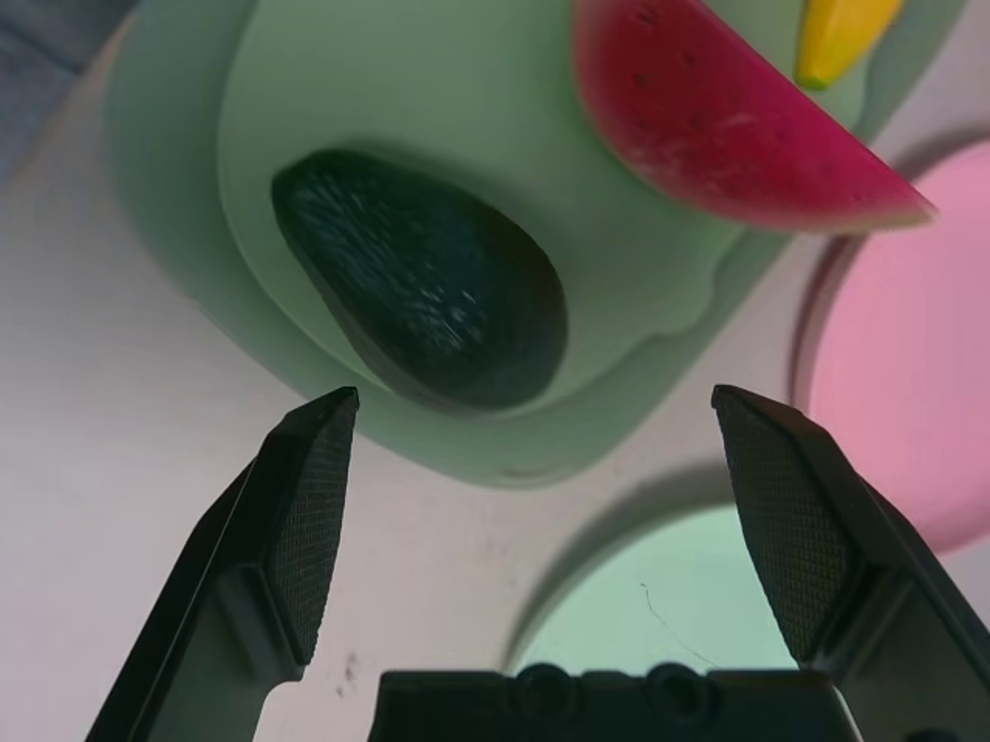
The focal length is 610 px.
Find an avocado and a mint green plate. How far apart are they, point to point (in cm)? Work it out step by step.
Avocado: pixel (444, 297), depth ≈ 16.2 cm
Mint green plate: pixel (183, 70), depth ≈ 17.3 cm
Offset across the image ≈ 10.1 cm
Depth offset = 17.3 - 16.2 = 1.1 cm
Straight-line distance = sqrt(offset across the image^2 + depth offset^2) = sqrt(10.1^2 + 1.1^2) = 10.2 cm
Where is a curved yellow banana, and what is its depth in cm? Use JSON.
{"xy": [840, 31], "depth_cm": 21.4}
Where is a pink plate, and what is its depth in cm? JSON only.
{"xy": [891, 377], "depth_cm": 26.8}
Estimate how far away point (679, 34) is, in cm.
15.5
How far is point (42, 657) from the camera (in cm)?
20.2
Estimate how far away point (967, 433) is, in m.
0.289
